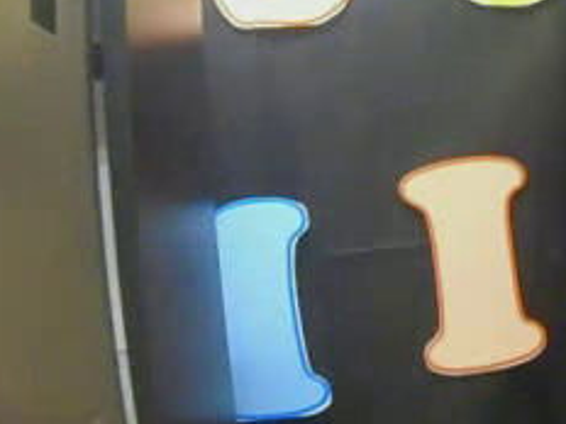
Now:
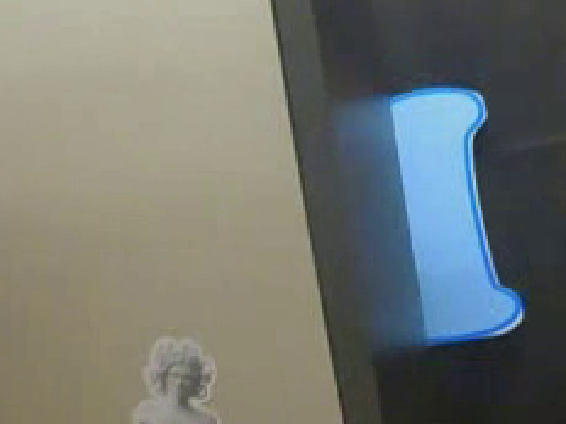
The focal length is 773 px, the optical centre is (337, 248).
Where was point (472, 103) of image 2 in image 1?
[296, 212]
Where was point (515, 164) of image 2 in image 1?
[332, 268]
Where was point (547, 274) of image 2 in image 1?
[355, 365]
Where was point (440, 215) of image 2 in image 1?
[258, 310]
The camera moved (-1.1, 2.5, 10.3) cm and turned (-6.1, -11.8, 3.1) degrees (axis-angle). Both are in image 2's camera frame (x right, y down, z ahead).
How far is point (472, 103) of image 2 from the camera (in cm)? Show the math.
In image 1: (296, 212)
Lens distortion: too large to triangulate
Depth ≈ 77.4 cm
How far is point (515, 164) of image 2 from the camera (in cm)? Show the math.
In image 1: (332, 268)
Lens distortion: too large to triangulate
Depth ≈ 80.9 cm
